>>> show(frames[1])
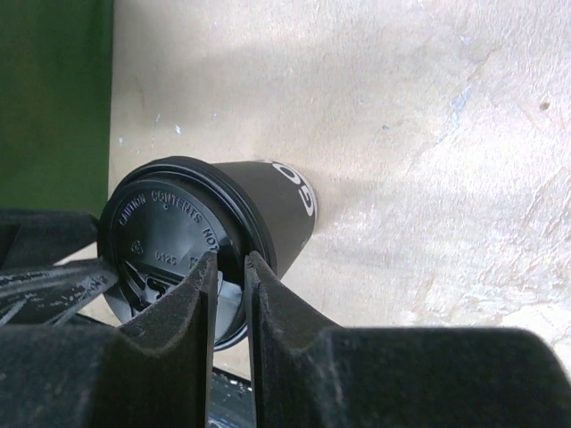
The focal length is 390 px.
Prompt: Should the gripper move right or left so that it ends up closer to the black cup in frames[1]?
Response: left

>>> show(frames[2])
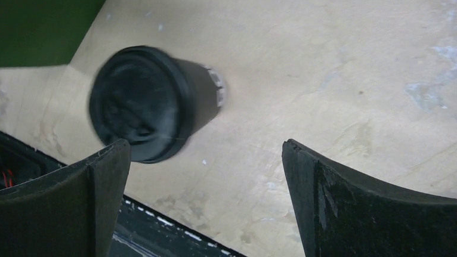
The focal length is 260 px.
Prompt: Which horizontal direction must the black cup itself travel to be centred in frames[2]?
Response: right

